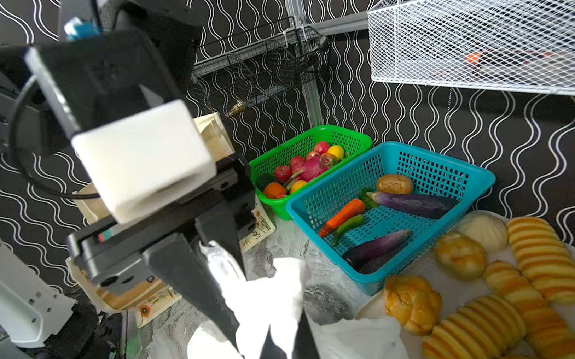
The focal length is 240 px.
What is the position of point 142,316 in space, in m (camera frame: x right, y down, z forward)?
(-0.319, 0.282, 0.523)

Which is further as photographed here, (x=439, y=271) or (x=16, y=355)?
(x=16, y=355)

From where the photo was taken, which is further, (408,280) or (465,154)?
(465,154)

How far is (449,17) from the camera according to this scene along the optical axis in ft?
1.031

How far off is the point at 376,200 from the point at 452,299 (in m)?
0.253

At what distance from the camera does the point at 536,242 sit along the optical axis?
1.278 feet

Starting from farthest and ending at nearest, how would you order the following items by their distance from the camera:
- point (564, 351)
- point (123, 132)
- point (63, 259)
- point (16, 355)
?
point (63, 259)
point (16, 355)
point (564, 351)
point (123, 132)

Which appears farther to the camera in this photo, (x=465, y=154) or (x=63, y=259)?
(x=63, y=259)

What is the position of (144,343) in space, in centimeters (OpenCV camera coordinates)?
(-28.8, 30.9, 47.8)

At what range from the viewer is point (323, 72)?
2.539 feet

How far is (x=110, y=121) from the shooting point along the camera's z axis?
0.061m

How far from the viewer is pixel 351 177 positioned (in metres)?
0.609

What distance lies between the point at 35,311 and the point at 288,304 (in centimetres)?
48.3

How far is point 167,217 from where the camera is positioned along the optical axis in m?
0.128

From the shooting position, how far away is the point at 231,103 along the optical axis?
28.15 inches

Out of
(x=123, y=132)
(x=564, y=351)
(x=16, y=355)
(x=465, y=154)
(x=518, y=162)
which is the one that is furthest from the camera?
(x=16, y=355)

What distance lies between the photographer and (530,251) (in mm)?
387

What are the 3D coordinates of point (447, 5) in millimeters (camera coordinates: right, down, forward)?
(213, -216, 313)

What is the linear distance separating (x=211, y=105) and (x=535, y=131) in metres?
0.705

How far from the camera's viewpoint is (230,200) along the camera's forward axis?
163 millimetres

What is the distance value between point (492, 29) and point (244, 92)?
58.6 cm

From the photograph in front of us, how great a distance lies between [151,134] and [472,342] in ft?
1.415

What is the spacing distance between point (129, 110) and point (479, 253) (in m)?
0.524
